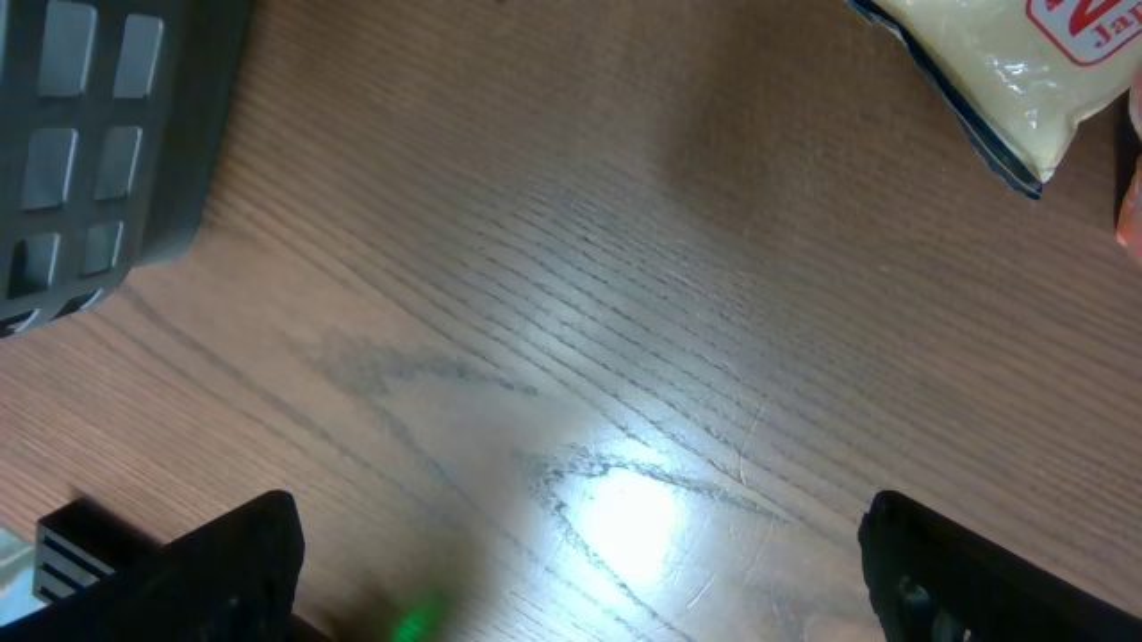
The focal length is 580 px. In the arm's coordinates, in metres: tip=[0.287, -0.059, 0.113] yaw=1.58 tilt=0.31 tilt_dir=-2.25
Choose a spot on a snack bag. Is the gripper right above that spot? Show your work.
Snack bag: pixel (1028, 61)
Spot straight below the gripper: (653, 330)
Offset right in the image ≈ 0.087 m
Offset up in the image ≈ 0.082 m
Image right, in the arm's axes = (cos(yaw), sin(yaw)) = (cos(1.58), sin(1.58)) = (-0.009, 1.000)
Image up, in the arm's axes = (-sin(yaw), cos(yaw)) = (-1.000, -0.009)
Move = offset right · image right + offset up · image up = 0.087 · (-0.009, 1.000) + 0.082 · (-1.000, -0.009) = (-0.083, 0.086) m
Goal = tip + move = (0.287, -0.059) + (-0.083, 0.086) = (0.204, 0.027) m
Distance to move = √((-0.083)² + 0.086²) = 0.120 m
Lined up (within 0.02 m)? 0.120 ≥ 0.02, so no
